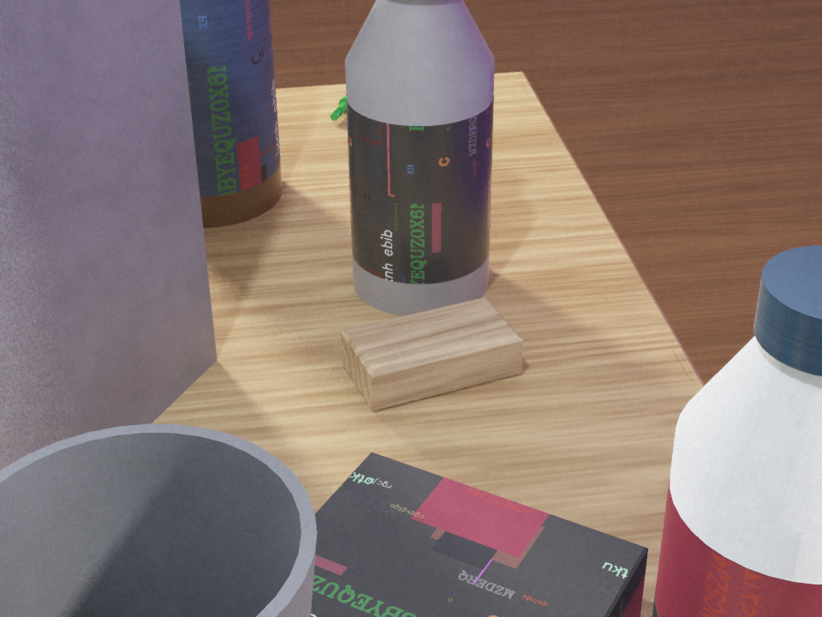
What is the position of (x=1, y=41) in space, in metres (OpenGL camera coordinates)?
(-0.106, 0.069, -0.348)

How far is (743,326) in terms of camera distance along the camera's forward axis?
163.9 cm

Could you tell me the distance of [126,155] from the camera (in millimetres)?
410

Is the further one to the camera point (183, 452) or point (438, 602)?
point (438, 602)

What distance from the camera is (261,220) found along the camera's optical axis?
579 millimetres

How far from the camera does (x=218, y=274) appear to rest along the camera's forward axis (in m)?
0.541

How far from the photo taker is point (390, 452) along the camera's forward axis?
44.5cm

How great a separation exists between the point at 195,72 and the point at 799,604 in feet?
1.123

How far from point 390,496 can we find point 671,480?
105 millimetres

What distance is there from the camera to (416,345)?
46.7 centimetres

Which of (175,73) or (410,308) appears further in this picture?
(410,308)

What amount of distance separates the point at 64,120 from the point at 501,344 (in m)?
0.171

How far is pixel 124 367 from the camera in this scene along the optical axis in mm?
435

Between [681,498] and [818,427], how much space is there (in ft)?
0.124

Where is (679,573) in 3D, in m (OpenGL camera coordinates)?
(0.060, -0.059, -0.300)

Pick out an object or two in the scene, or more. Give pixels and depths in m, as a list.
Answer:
- block (431, 353): 0.463 m

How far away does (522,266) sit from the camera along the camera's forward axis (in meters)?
0.545

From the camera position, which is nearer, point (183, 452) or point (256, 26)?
point (183, 452)
